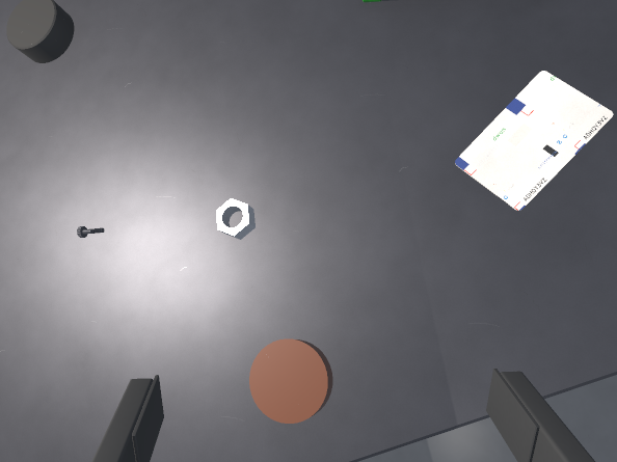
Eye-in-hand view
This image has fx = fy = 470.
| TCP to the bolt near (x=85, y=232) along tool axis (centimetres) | 29 |
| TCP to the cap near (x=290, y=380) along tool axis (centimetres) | 17 |
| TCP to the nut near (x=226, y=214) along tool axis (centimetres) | 26 |
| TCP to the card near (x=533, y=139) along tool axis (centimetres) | 23 |
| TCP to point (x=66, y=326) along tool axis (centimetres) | 26 |
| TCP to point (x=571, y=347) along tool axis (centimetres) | 15 |
